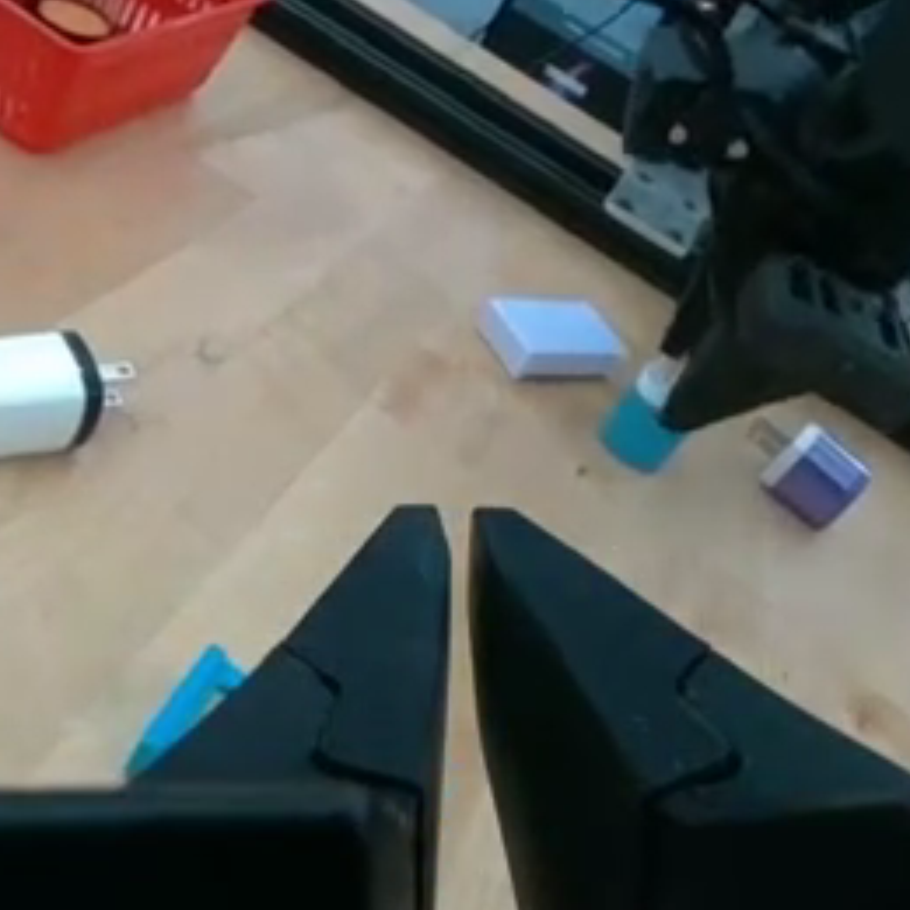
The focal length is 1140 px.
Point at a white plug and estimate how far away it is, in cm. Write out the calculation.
Pixel: (33, 393)
Endpoints: (32, 333), (44, 452)
Size in pixels = sqrt((44 - 32)^2 + (452 - 333)^2) = 120 px
Physical size: about 3.3 cm
Distance = focal length * physical size / size in pixels = 1140 * 3.3 / 120 = 31.4 cm
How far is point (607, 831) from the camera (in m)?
0.067
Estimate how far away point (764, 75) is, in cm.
34.6
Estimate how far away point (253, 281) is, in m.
0.440
